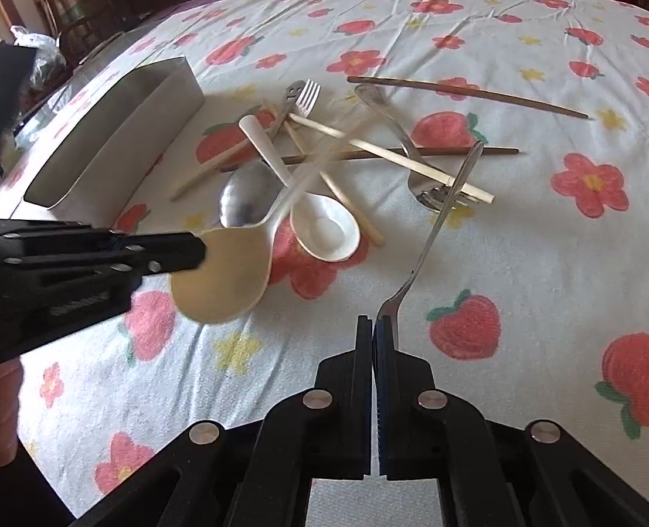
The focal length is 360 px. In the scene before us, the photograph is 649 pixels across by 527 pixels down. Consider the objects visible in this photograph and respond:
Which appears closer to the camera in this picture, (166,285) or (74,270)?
(74,270)

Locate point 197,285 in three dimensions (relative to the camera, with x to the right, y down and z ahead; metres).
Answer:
(-0.071, 0.013, 0.193)

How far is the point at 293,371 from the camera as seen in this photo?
17.3 centimetres

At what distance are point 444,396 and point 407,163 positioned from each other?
0.509 ft

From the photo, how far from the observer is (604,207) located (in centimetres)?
16.9

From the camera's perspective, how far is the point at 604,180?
17.7 cm

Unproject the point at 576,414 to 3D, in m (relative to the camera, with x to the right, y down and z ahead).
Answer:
(0.109, 0.071, 0.123)

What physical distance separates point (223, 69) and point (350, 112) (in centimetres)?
22.2

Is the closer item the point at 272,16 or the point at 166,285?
the point at 166,285

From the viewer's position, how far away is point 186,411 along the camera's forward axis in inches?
6.87

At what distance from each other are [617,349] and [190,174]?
0.311m

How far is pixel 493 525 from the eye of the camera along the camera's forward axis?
43 millimetres

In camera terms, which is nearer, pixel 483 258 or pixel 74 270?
pixel 74 270

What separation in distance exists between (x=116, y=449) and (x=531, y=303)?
248mm

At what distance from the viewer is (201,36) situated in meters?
0.505

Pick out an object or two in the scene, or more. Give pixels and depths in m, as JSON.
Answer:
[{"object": "thin metal spoon", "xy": [434, 225], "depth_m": 0.193}, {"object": "white spoon", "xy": [326, 228], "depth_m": 0.203}]

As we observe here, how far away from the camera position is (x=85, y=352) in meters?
0.213

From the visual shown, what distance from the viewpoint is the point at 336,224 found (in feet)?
0.655
